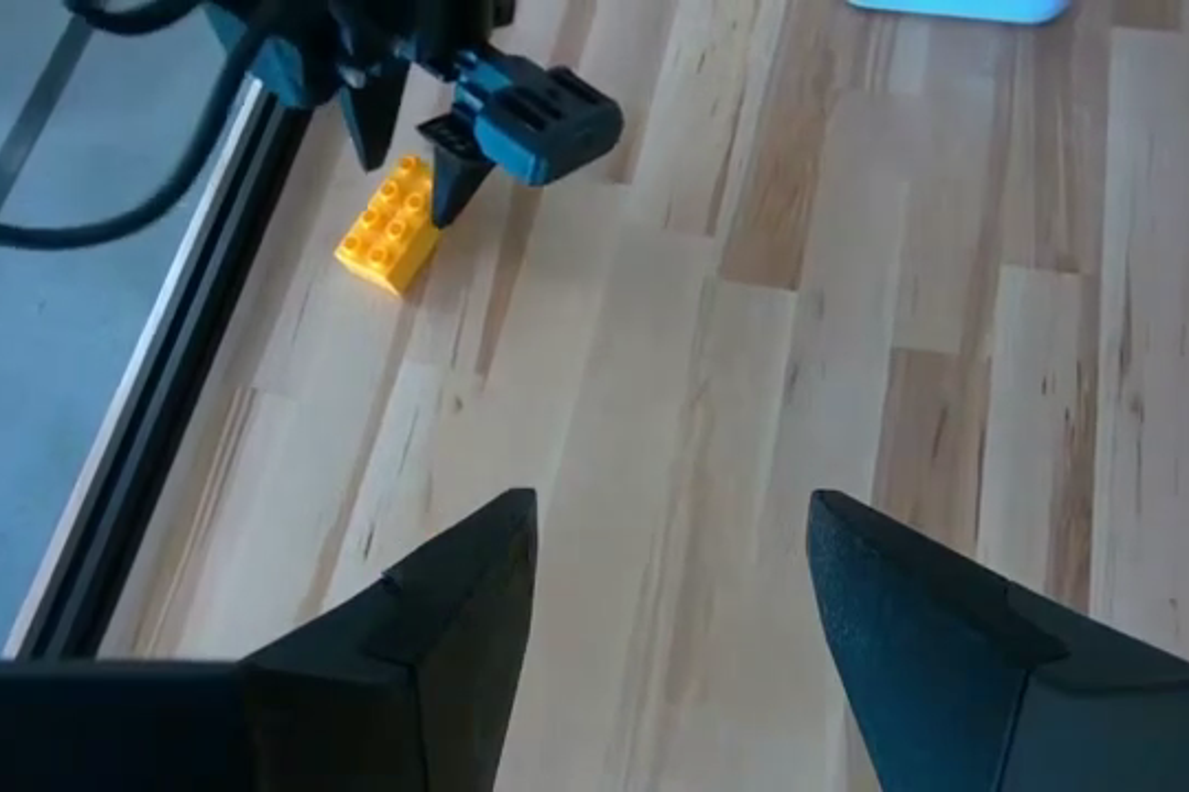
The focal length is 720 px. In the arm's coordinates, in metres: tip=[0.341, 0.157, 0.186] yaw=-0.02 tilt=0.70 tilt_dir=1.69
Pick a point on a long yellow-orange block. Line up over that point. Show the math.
Long yellow-orange block: pixel (386, 245)
Spot straight below the gripper: (704, 606)
Offset right in the picture ≈ -0.142 m
Offset up in the picture ≈ 0.165 m
Picture right, in the arm's axes = (cos(yaw), sin(yaw)) = (cos(-0.02), sin(-0.02)) = (1.000, -0.020)
Picture up, in the arm's axes = (-sin(yaw), cos(yaw)) = (0.020, 1.000)
Move = offset right × picture right + offset up × picture up = -0.142 × (1.000, -0.020) + 0.165 × (0.020, 1.000) = (-0.139, 0.168) m
Goal = tip + move = (0.341, 0.157) + (-0.139, 0.168) = (0.202, 0.325) m
Length of the move = √((-0.139)² + 0.168²) = 0.218 m
Lined up already (within 0.02 m)? 0.218 ≥ 0.02, so no
